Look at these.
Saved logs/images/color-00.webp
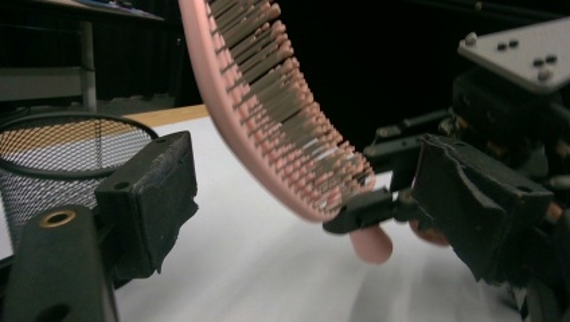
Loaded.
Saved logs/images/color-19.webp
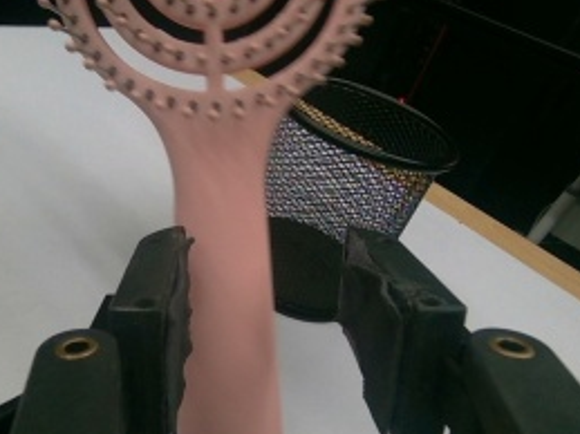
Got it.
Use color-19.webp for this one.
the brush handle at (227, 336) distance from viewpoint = 12.0 cm
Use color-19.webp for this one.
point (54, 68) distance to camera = 39.0 cm
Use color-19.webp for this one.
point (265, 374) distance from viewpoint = 12.6 cm
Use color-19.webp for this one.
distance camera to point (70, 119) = 33.4 cm
